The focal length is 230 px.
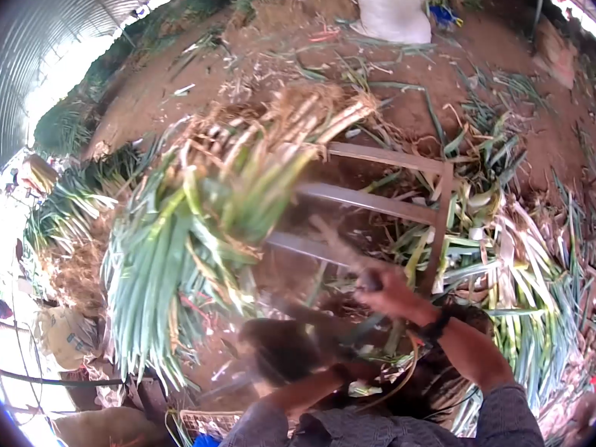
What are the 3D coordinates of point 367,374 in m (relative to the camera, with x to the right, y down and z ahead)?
(0.152, 0.341, 0.426)

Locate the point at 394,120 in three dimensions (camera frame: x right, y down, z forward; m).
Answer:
(0.484, -0.515, 1.016)

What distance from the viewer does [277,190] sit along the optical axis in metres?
0.633

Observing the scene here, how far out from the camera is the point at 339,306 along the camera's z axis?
829 mm

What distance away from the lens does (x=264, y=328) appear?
465 millimetres

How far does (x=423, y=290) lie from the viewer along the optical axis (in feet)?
1.677

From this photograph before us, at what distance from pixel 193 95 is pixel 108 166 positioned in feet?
3.038

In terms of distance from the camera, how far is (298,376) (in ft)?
1.452

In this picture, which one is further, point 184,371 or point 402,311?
point 184,371

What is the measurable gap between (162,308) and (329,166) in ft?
2.641

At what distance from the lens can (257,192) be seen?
0.617 meters

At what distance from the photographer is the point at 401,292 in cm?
35.2

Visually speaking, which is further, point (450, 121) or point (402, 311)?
point (450, 121)

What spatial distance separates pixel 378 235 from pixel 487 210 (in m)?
0.458

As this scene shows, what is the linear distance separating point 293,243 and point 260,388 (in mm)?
410

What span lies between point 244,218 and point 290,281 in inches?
16.11

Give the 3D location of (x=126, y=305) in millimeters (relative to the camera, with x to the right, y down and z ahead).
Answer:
(-477, 233, 487)

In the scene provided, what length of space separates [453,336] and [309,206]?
28.84 inches

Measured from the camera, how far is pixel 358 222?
913 mm

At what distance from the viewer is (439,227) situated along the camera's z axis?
521mm
